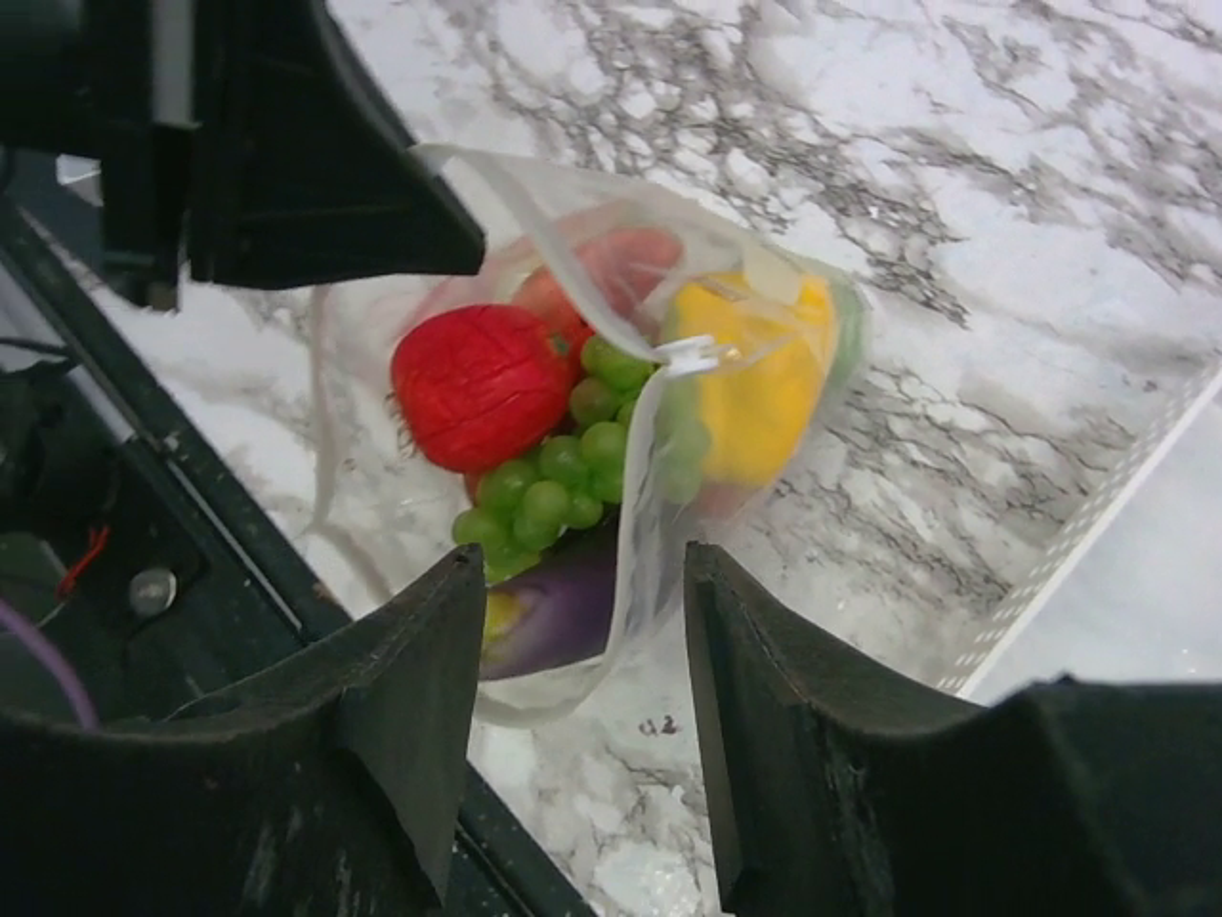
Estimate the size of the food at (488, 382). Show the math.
True size ≈ 6.5 cm
Opposite edges: (403, 413), (565, 355)
Size in the image = √((565 − 403)² + (413 − 355)²) = 172 px
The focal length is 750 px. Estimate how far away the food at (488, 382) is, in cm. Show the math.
Distance from the camera = focal length × true size ÷ size in the image = 750 × 6.5 ÷ 172 = 28.3 cm
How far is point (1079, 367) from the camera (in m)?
0.423
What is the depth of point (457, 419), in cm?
27.6
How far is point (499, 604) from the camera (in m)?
0.219
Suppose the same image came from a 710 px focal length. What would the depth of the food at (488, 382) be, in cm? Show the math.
Distance from the camera = focal length × true size ÷ size in the image = 710 × 6.5 ÷ 172 = 26.8 cm
